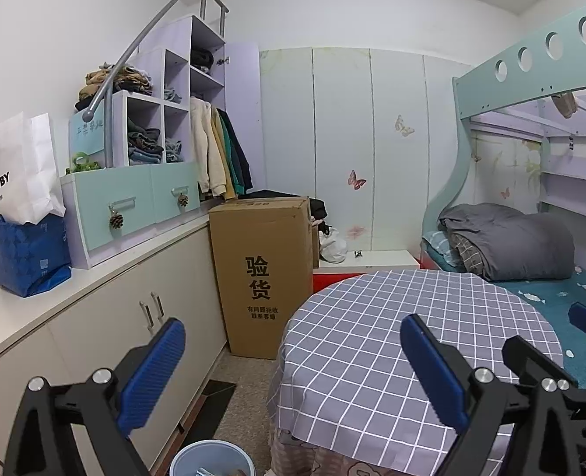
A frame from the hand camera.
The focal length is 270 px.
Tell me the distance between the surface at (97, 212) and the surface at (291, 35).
Roughly 174 centimeters.

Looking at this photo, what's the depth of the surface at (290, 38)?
Roughly 155 centimeters.

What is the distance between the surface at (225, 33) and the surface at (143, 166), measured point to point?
Roughly 147 centimeters.

